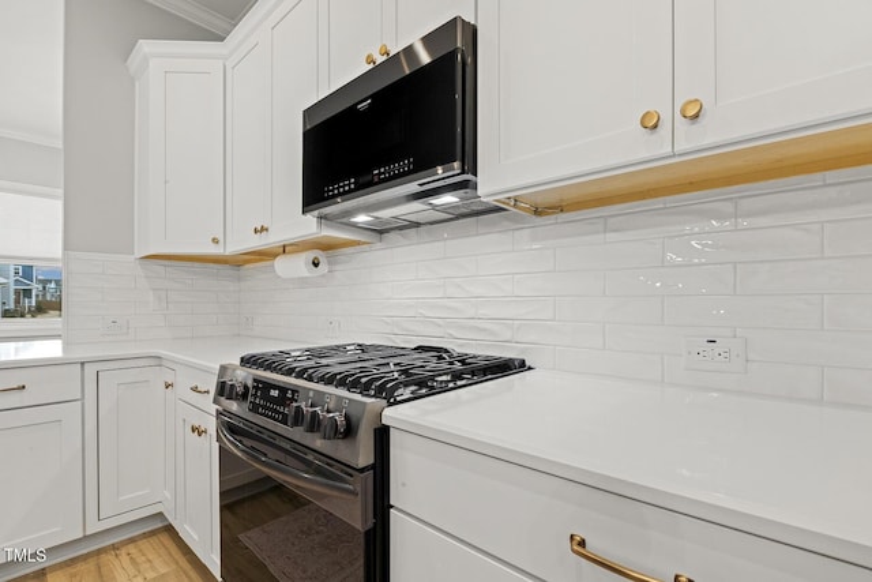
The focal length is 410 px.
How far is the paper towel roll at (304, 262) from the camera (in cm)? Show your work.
Opposite edges: (273, 268), (327, 261)
Real span: about 26.9 cm
Span in the image = sqrt((327 - 273)^2 + (268 - 261)^2) = 54 px
Depth = focal length * real span / span in the image = 410 * 26.9 / 54 = 204.2 cm
